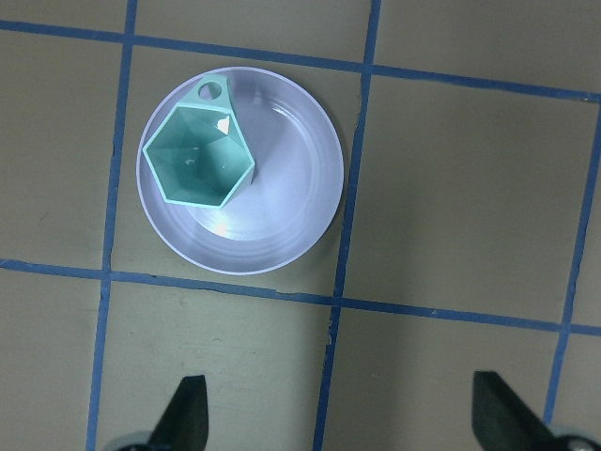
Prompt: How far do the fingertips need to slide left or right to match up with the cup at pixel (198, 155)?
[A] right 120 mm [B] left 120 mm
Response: [B] left 120 mm

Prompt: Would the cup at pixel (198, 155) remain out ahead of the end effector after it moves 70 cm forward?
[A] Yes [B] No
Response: [B] No

